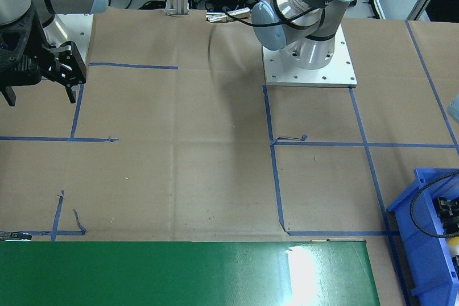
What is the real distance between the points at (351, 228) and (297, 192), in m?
0.142
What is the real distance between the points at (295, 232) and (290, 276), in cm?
14.3
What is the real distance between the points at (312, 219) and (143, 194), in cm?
38.4
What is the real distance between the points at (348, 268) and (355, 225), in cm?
15.1
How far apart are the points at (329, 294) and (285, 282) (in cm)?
8.4
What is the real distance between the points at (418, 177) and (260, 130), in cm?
37.3
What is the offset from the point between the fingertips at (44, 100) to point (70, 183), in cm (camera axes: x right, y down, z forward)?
-5.3, 13.7, 28.2
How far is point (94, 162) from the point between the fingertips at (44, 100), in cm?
32.3
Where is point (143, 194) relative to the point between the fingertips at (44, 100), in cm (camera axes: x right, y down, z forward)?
11.4, 16.2, 27.4
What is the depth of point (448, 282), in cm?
70.5
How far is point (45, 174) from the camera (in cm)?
90.9
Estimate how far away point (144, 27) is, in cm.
116.8
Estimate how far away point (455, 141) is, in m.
1.013
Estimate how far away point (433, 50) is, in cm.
118.2
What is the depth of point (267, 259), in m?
0.766
